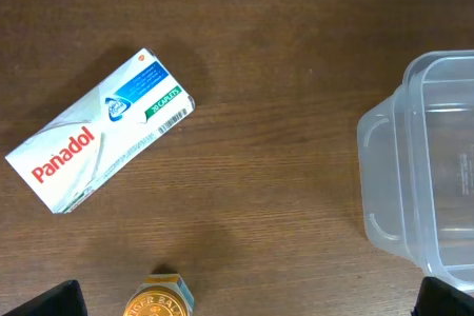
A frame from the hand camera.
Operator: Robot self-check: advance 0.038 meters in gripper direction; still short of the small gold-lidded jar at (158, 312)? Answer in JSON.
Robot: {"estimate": true}
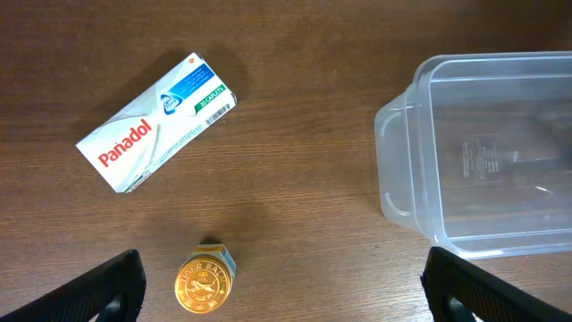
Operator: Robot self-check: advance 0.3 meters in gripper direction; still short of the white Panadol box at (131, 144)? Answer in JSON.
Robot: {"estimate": false}
